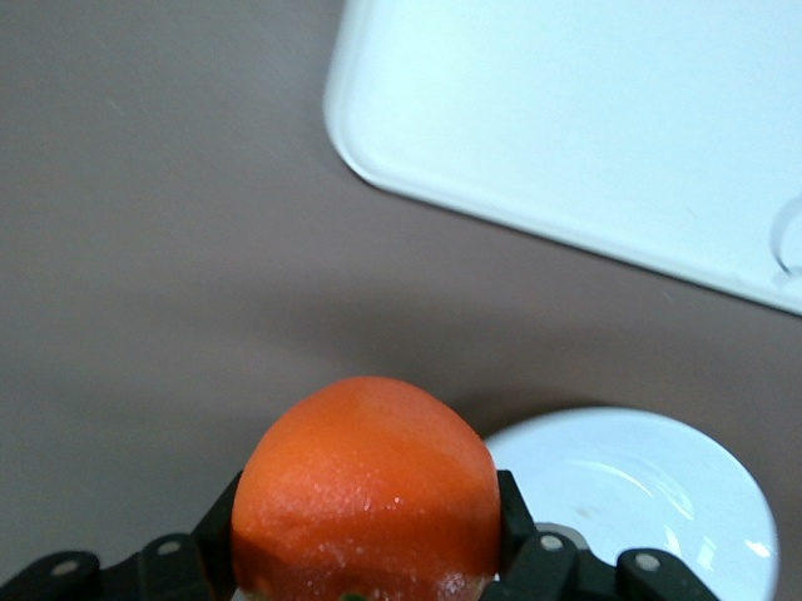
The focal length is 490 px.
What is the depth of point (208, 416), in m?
0.27
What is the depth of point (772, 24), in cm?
23.8
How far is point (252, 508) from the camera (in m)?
0.12
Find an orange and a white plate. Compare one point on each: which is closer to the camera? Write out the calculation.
Orange: pixel (366, 497), depth ~ 11.3 cm
White plate: pixel (628, 476), depth ~ 28.5 cm
Compare the depths: 11.3 < 28.5
Closer: orange
